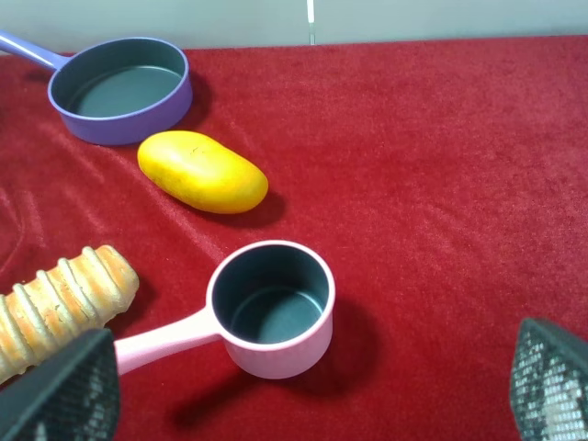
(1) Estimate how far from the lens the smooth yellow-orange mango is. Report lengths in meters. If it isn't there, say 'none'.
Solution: 0.46 meters.
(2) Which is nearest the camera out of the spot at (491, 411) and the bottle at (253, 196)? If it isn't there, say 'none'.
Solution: none
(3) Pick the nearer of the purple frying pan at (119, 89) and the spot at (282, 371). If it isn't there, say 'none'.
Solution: The spot at (282, 371).
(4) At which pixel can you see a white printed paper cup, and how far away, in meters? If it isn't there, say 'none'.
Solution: none
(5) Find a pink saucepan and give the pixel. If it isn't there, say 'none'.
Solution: (271, 308)
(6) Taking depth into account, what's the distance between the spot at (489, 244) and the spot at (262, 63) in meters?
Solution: 0.33 meters.
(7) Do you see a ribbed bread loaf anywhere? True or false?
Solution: True.
